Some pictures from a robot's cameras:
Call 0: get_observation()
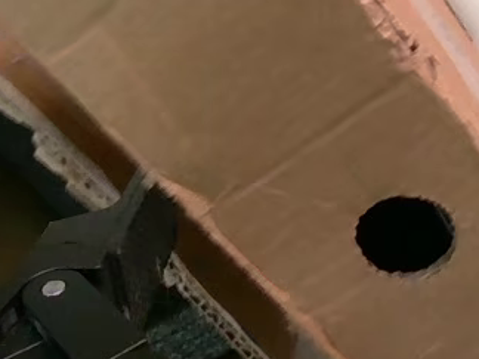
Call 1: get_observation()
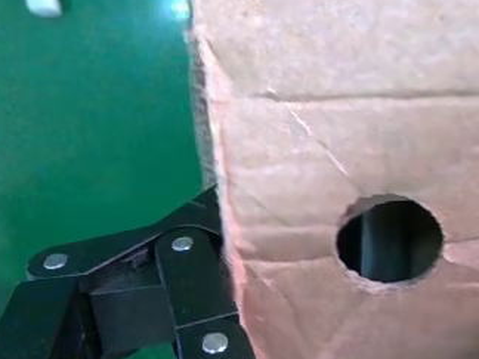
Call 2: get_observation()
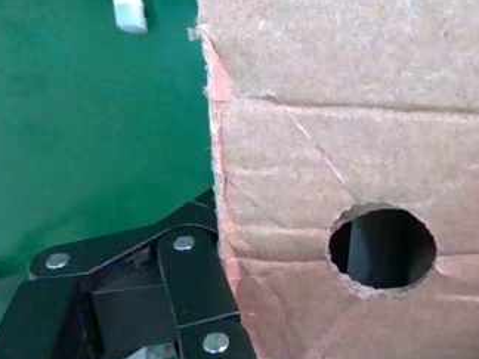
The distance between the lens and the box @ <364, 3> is 10.0 cm.
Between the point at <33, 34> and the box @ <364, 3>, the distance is 152.1 cm.
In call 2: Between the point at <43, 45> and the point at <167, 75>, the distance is 34.6 cm.
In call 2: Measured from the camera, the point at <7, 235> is 193.8 cm away.
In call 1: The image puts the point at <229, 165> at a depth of 11.4 cm.
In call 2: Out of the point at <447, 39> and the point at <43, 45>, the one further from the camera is the point at <43, 45>.
